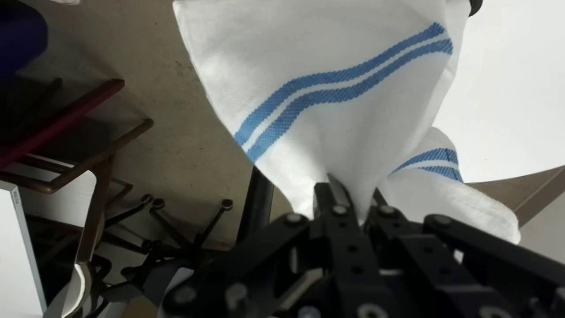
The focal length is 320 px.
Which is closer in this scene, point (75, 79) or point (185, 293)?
point (185, 293)

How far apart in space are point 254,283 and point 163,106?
63.85 inches

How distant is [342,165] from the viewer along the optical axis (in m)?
0.16

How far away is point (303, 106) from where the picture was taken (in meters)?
0.17

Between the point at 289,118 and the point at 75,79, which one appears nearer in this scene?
the point at 289,118

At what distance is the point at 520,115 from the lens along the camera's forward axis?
0.67 m

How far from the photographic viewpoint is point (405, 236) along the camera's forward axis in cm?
10.5

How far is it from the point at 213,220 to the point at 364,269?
6.432ft

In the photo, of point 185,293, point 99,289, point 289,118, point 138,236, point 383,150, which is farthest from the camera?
point 138,236

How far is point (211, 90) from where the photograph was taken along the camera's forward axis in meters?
0.19

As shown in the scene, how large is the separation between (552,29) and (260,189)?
59.4 centimetres

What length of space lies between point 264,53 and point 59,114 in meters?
1.23

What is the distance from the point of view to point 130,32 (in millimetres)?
1357

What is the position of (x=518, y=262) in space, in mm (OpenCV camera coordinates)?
(73, 32, 100)

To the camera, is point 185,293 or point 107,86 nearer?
point 185,293

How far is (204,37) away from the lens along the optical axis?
7.42 inches

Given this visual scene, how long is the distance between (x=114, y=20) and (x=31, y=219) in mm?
1003

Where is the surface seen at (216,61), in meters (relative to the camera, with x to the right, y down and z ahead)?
(-0.038, -0.056, 0.187)

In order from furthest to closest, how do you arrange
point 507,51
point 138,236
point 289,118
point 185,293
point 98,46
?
1. point 138,236
2. point 98,46
3. point 507,51
4. point 289,118
5. point 185,293

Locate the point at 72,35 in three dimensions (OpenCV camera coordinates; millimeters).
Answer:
(-884, -521, 1365)

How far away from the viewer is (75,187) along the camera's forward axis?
136.7 cm

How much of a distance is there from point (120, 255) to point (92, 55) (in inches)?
53.64

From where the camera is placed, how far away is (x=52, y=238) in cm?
158.8
